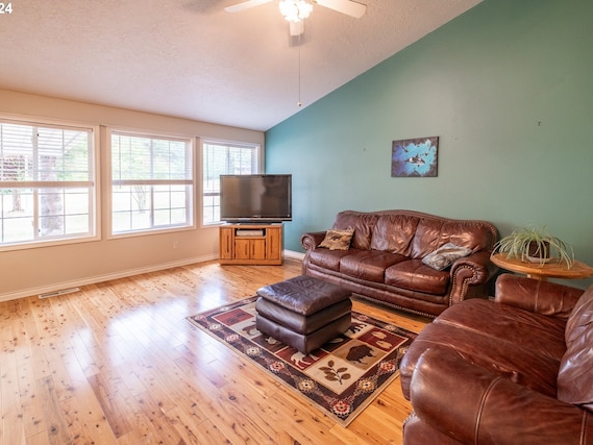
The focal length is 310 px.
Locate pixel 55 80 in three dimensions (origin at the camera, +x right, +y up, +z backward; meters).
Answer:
(-2.62, 1.54, -3.41)

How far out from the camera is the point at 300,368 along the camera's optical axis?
90.0 inches

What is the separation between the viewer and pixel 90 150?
4.15 meters

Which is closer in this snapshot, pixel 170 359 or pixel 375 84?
pixel 170 359

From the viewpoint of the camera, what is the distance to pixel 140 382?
7.00 feet

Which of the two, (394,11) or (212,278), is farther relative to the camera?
(212,278)

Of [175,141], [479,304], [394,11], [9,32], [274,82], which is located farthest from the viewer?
[175,141]

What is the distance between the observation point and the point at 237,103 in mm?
4673

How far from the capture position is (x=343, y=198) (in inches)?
192

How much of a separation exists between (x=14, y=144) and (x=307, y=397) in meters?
4.20

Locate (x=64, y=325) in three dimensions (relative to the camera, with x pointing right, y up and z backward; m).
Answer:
(-2.21, -0.98, -2.97)

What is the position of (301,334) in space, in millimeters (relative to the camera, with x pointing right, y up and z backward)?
(41, -863, -2412)

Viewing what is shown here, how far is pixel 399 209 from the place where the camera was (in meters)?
4.23

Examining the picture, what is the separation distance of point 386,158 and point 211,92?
255cm

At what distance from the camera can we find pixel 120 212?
453cm

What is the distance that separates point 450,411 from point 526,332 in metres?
1.11

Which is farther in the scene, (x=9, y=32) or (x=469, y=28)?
(x=469, y=28)

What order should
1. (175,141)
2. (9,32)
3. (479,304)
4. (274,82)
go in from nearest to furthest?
(479,304) → (9,32) → (274,82) → (175,141)

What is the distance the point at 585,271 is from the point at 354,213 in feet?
8.65

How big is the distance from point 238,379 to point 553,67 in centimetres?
400

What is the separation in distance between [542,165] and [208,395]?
366cm

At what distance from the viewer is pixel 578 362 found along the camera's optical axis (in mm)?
1250

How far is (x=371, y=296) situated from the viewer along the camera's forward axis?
346cm
